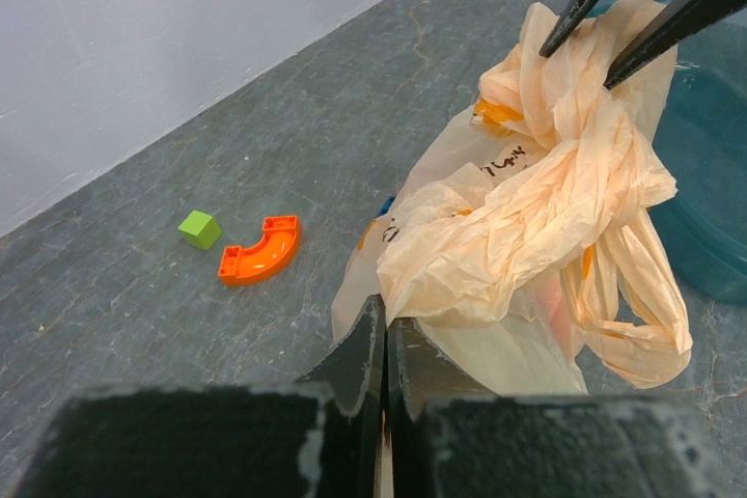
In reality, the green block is 3.2 cm wide.
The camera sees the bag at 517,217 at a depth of 13.6 cm.
